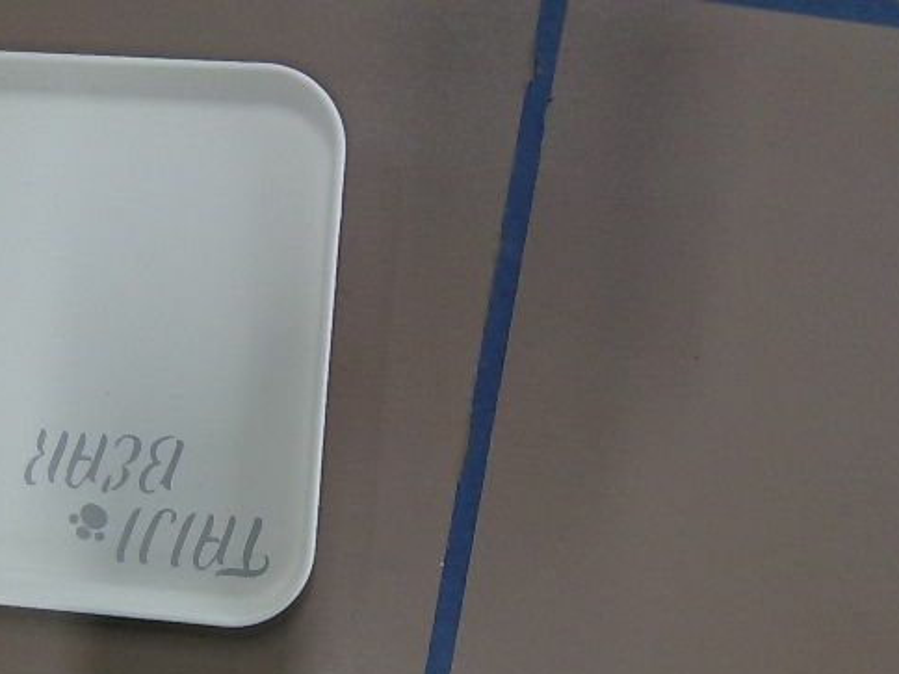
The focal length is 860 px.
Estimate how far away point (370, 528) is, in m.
0.349
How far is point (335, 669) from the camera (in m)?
0.352
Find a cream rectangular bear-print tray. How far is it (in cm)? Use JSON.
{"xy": [43, 273], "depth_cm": 35.6}
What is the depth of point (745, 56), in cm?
33.6
